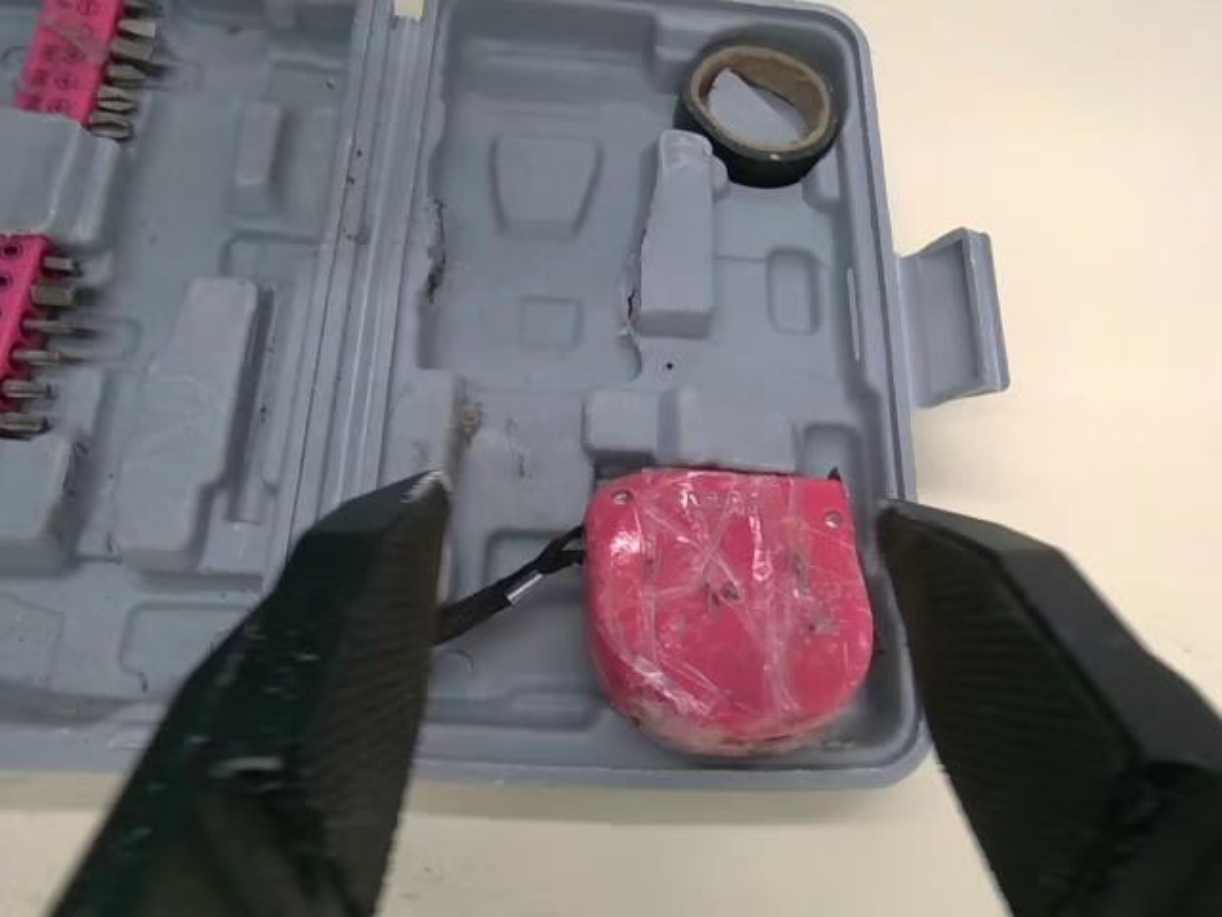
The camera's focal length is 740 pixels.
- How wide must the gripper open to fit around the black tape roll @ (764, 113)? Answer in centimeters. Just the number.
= 4.4
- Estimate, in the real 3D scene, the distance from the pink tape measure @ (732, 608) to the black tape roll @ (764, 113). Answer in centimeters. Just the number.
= 13.9
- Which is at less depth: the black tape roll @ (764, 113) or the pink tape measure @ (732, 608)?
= pink tape measure
